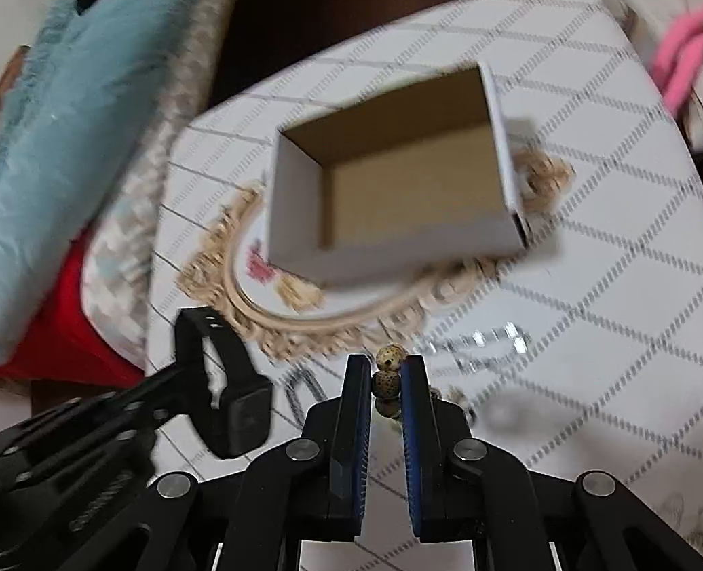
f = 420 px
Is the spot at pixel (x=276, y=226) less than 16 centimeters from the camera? Nope.
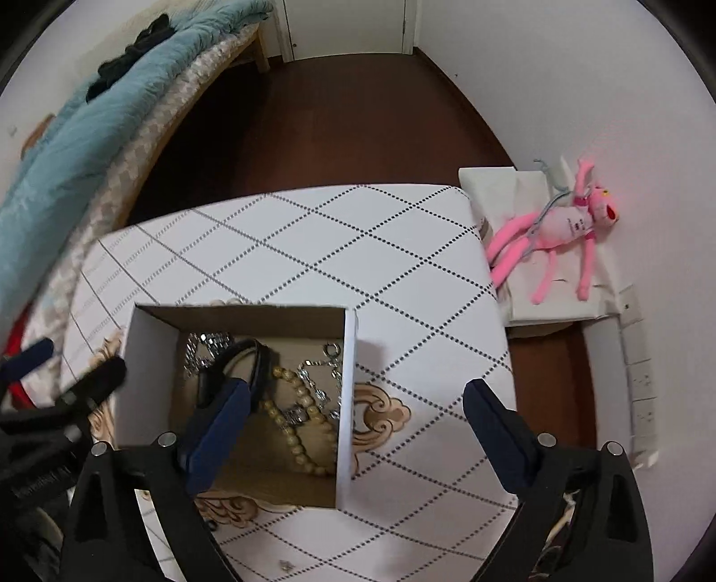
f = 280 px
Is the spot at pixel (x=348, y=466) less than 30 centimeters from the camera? Yep.
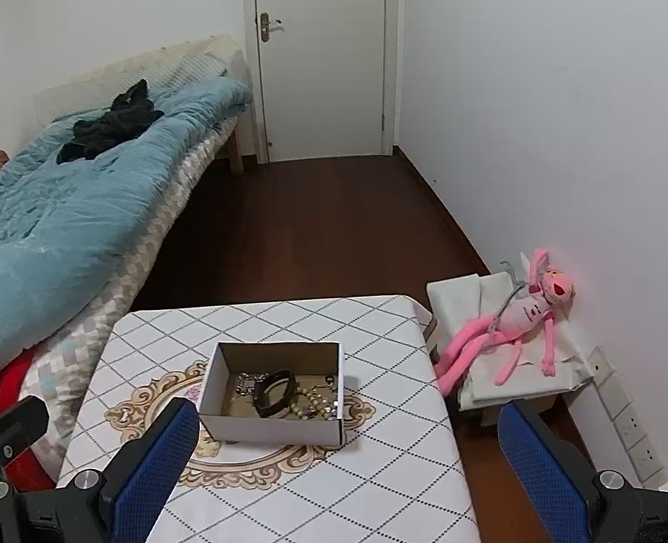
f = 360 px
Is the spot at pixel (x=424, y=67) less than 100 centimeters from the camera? Nope.
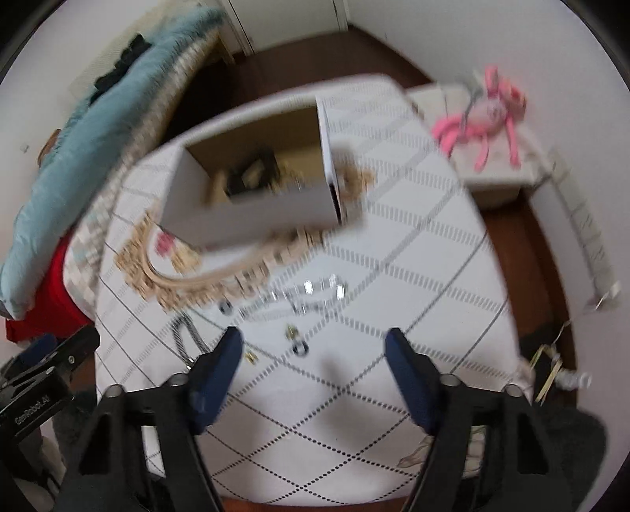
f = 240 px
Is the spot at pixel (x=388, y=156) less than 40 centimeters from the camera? Yep.
